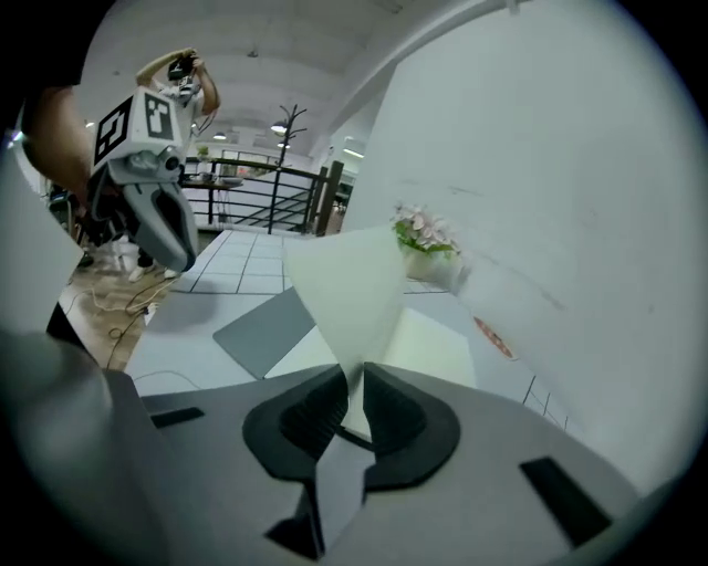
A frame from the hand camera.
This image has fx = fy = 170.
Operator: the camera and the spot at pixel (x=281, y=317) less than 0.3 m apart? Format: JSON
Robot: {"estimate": true}
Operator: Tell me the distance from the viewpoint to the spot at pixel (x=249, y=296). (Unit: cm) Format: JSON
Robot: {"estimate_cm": 21.3}
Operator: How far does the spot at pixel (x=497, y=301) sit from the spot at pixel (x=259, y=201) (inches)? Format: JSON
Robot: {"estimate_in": 105.6}
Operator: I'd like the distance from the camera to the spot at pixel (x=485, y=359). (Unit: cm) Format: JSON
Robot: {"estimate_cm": 23.8}
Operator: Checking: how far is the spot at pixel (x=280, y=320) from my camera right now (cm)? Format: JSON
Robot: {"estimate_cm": 19.7}
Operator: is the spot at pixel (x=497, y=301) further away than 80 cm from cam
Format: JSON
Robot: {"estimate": false}
